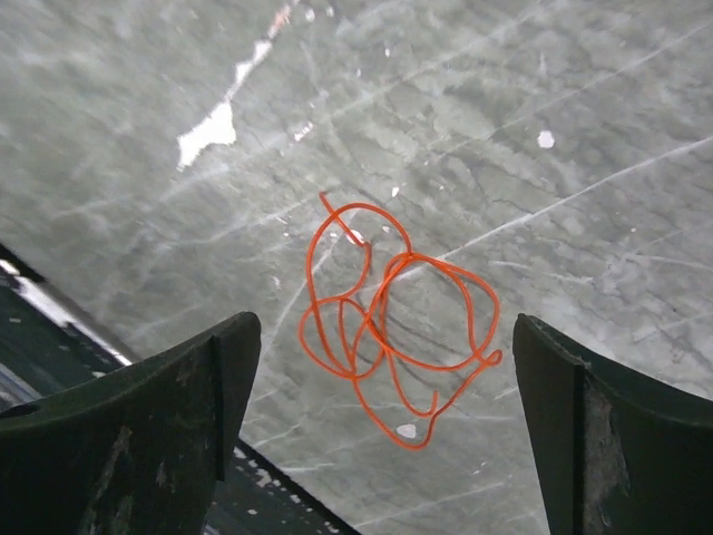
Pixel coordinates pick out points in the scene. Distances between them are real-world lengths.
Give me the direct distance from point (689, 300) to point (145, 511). around 22.0 cm
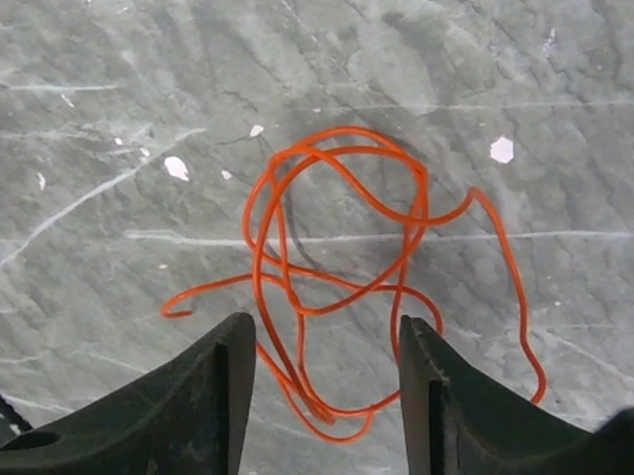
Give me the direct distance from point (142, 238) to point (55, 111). around 4.6 cm
